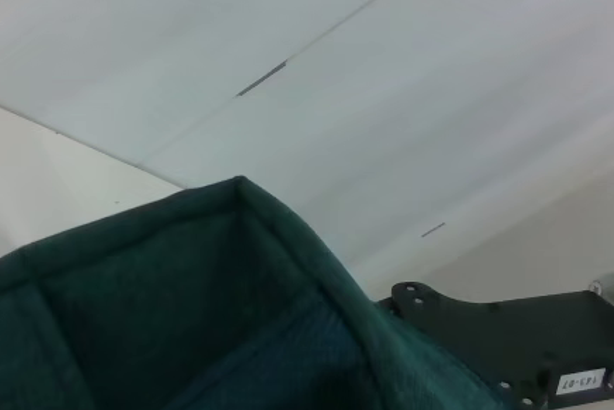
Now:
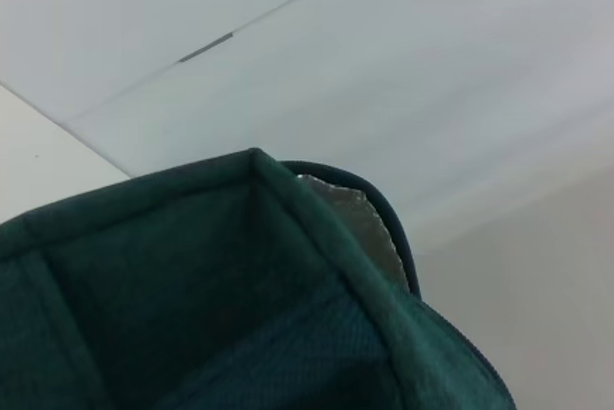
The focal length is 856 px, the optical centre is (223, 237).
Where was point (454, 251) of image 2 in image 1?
[549, 220]
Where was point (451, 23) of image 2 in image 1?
[501, 17]
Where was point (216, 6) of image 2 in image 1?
[263, 44]
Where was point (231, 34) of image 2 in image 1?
[285, 63]
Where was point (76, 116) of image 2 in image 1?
[149, 156]
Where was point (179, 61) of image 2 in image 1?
[237, 95]
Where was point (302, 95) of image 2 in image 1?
[361, 104]
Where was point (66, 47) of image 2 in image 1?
[131, 101]
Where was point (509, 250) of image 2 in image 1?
[607, 213]
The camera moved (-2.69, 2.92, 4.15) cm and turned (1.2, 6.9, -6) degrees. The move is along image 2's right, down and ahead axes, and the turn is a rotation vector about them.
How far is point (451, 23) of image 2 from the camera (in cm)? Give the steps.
In image 1: (501, 17)
Lens distortion: small
Corrected for the turn = (501, 17) rotated by (-1.2, -6.9, 6) degrees = (409, 67)
Parallax in y = 67 - 23 = 44 px
Pixels from centre = 67 - 237 = -170 px
Depth = (focal length · move down - pixels from centre · move ahead) / parallax = (856 · 2.92 - (-170) · 4.15) / 44 = (2499.52 - (-705.5)) / 44 = 3205.02 / 44 = 72.8 cm
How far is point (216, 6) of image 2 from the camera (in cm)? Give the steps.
In image 1: (263, 44)
Lens distortion: small
Corrected for the turn = (263, 44) rotated by (-1.2, -6.9, 6) degrees = (179, 63)
Parallax in y = 63 - 6 = 57 px
Pixels from centre = 63 - 237 = -174 px
Depth = (focal length · move down - pixels from centre · move ahead) / parallax = (856 · 2.92 - (-174) · 4.15) / 57 = (2499.52 - (-722.1)) / 57 = 3221.62 / 57 = 56.5 cm
